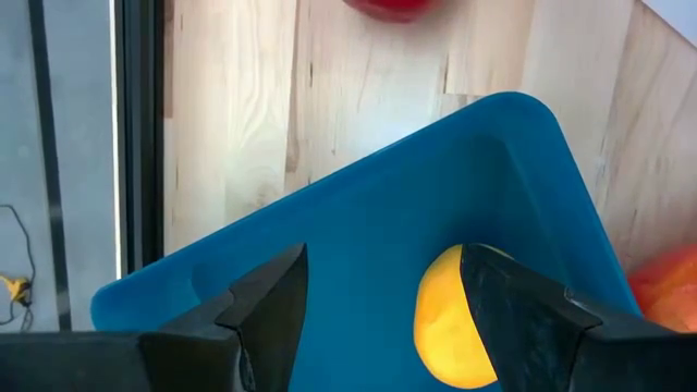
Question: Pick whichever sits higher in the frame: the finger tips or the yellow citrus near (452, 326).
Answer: In the frame, the finger tips appear higher than the yellow citrus near (452, 326).

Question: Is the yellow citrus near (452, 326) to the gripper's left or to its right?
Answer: Should be right.

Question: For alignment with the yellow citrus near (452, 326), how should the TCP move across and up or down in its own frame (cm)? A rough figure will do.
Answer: It's 4cm right and 6cm down in the gripper's frame.

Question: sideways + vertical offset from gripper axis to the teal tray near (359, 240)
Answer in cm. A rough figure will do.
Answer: The sideways and vertical offset from the gripper's axis to the teal tray near (359, 240) is 1cm left and 4cm down.

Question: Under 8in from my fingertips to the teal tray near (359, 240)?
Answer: Yep

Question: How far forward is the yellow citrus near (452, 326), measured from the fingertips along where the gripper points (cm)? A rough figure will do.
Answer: 5cm in the pointing direction.

